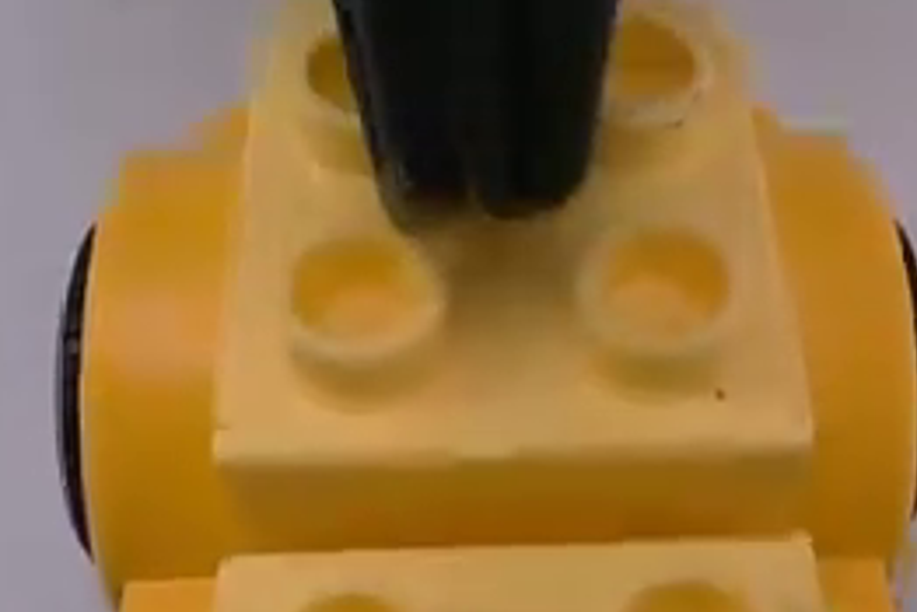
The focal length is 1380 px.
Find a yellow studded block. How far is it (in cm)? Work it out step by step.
Position in the image: (460, 382)
Edge pixels: (234, 275), (783, 269)
Apparent size = sqrt((783 - 234)^2 + (275 - 269)^2) = 549 px
Physical size ≈ 3.1 cm
Depth = focal length * physical size / apparent size = 1380 * 3.1 / 549 = 7.8 cm
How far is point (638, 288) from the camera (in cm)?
7.9
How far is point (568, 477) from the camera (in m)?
0.074
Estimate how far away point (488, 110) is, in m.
0.068
